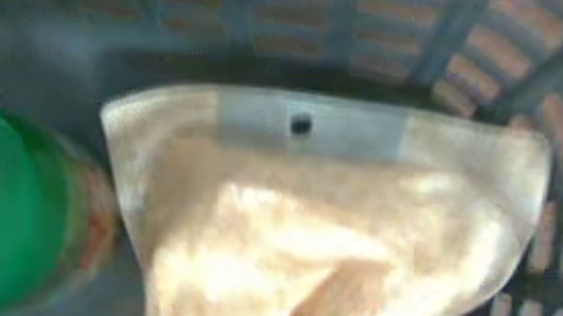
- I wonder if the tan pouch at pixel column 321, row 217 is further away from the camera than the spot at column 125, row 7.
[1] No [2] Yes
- 1
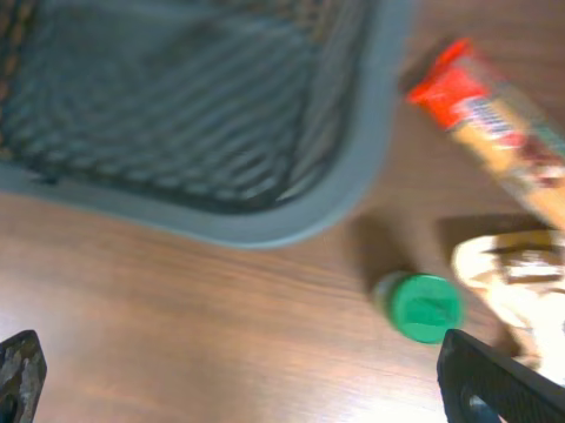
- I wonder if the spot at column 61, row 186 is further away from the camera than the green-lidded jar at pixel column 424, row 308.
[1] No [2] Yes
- 1
